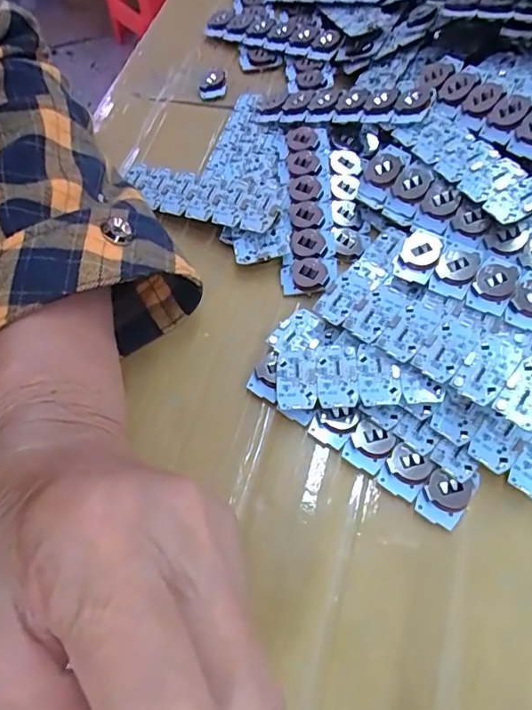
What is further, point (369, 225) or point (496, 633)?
point (369, 225)

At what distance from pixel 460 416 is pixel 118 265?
0.519 ft

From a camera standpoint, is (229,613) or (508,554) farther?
(508,554)

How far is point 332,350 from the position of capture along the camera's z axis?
233 millimetres

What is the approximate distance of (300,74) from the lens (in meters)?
0.339

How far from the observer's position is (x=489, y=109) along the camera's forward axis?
0.853 feet

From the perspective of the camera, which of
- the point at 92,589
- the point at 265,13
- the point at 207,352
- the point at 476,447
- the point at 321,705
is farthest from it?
the point at 265,13

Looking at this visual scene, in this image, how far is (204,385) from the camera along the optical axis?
25.0 cm

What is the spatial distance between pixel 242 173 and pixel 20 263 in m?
0.143

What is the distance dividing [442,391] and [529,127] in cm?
13.8

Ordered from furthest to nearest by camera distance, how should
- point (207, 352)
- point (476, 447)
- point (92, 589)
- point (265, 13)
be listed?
point (265, 13), point (207, 352), point (476, 447), point (92, 589)

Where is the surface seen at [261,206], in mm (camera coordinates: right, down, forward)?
(-3, -79, 271)

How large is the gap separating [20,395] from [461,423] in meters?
0.174

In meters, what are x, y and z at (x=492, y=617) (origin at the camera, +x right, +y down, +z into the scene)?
(0.085, 0.098, 0.192)

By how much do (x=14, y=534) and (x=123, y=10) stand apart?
1.749m

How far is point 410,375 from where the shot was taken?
220 mm

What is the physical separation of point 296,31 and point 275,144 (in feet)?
0.346

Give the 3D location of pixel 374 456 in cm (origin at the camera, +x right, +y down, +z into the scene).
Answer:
(4.7, 4.4, 22.0)

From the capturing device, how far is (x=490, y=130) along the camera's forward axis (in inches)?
10.13

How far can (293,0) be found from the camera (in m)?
0.375

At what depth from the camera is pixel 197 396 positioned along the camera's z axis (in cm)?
24.7

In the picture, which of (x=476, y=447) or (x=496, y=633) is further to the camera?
(x=476, y=447)

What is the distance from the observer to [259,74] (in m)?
0.355
